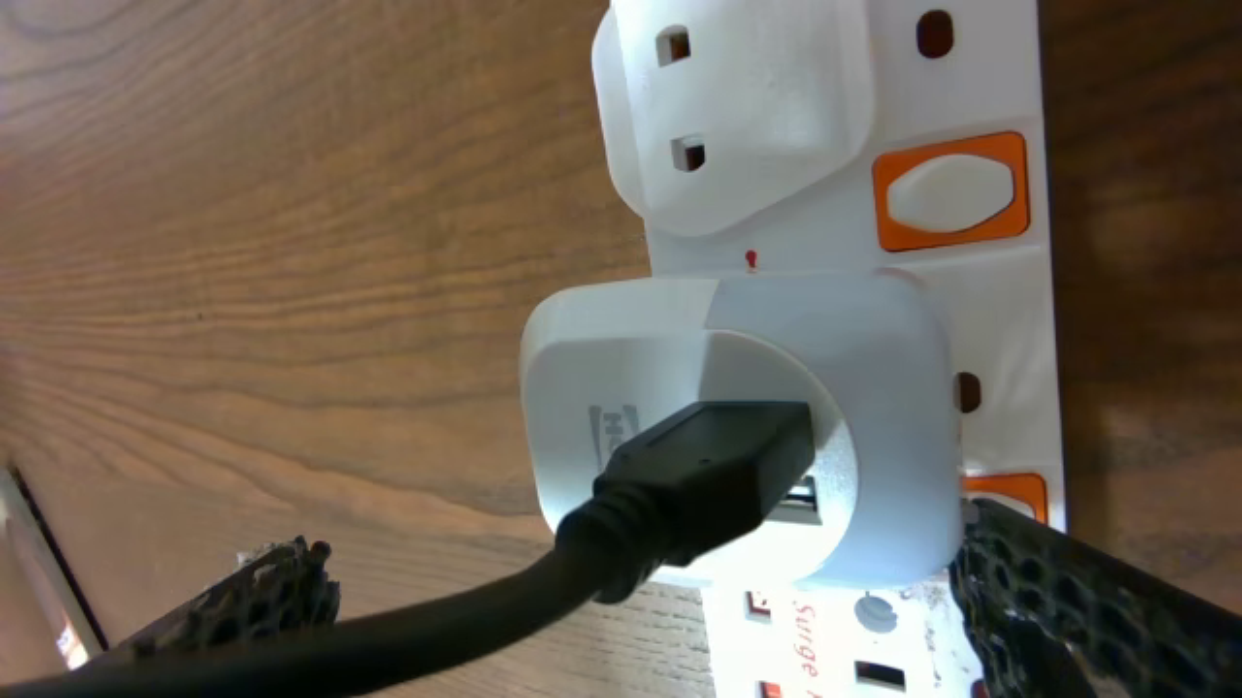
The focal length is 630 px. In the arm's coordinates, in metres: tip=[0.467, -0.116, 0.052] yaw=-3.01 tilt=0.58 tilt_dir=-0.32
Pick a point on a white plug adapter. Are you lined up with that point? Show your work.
White plug adapter: pixel (825, 340)
Spot straight below the gripper: (749, 452)
Error right in the image ≈ 0.027 m
Error up in the image ≈ 0.038 m
Image right, in the arm's axes = (cos(yaw), sin(yaw)) = (cos(-3.01), sin(-3.01)) = (-0.991, -0.131)
Image up, in the arm's axes = (-sin(yaw), cos(yaw)) = (0.131, -0.991)
Move = error right * image right + error up * image up = 0.027 * (-0.991, -0.131) + 0.038 * (0.131, -0.991) = (-0.022, -0.041) m
Goal = tip + move = (0.467, -0.116) + (-0.022, -0.041) = (0.445, -0.157) m
Length of the move = sqrt((-0.022)^2 + (-0.041)^2) = 0.047 m
Lined up (within 0.02 m)? 0.047 >= 0.02, so no
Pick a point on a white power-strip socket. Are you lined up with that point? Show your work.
White power-strip socket: pixel (825, 123)
Spot straight below the gripper: (749, 452)
Error right in the image ≈ 0.020 m
Error up in the image ≈ 0.068 m
Image right, in the arm's axes = (cos(yaw), sin(yaw)) = (cos(-3.01), sin(-3.01)) = (-0.991, -0.131)
Image up, in the arm's axes = (-sin(yaw), cos(yaw)) = (0.131, -0.991)
Move = error right * image right + error up * image up = 0.020 * (-0.991, -0.131) + 0.068 * (0.131, -0.991) = (-0.011, -0.070) m
Goal = tip + move = (0.467, -0.116) + (-0.011, -0.070) = (0.456, -0.186) m
Length of the move = sqrt((-0.011)^2 + (-0.070)^2) = 0.071 m
Lined up (within 0.02 m)? 0.071 >= 0.02, so no
